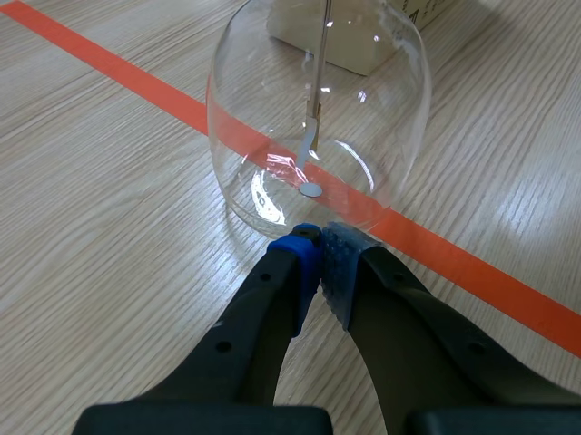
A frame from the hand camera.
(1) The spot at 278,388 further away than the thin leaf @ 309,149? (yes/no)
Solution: no
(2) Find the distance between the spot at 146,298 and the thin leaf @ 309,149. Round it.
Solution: approx. 11 cm
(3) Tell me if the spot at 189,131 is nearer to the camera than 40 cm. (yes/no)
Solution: yes
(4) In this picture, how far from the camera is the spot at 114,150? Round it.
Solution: approx. 21 cm
